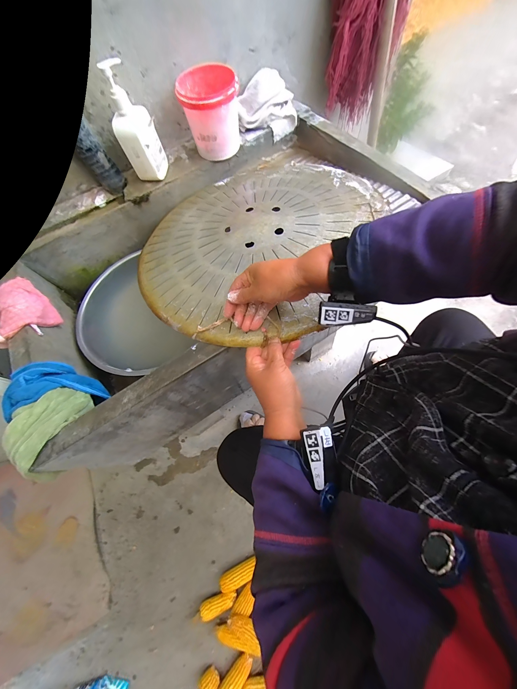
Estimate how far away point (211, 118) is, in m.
0.498
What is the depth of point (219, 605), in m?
0.728
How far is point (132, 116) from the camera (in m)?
0.482
